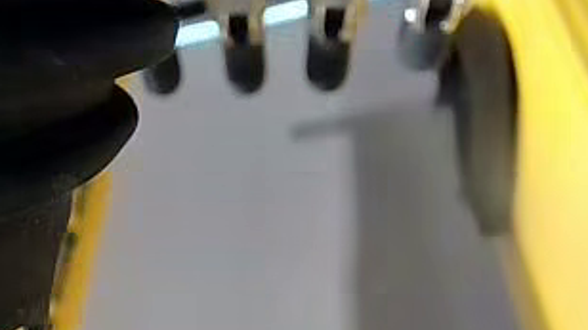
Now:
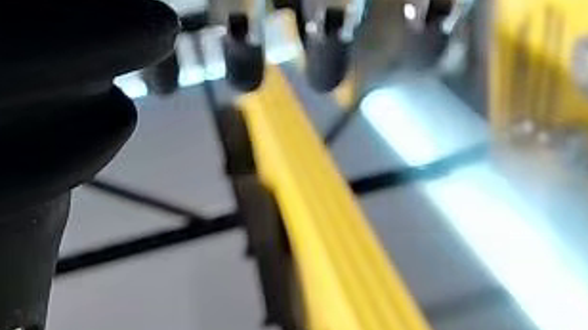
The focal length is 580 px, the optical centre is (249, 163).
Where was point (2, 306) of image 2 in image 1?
on the gripper
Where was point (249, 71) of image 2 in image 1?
on the gripper
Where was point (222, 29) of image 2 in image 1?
on the gripper
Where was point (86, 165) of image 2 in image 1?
on the gripper
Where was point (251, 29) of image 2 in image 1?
on the gripper
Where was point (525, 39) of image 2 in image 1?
out of view
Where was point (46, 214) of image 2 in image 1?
on the gripper
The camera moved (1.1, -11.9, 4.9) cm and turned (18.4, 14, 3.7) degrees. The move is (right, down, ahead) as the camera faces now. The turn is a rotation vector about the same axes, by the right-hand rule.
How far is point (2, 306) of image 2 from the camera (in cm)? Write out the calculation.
Match in image 1: it moves with the camera, so can't triangulate
Depth: about 7.0 cm
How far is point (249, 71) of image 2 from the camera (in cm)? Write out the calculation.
Match in image 1: it moves with the camera, so can't triangulate
Depth: about 18.3 cm
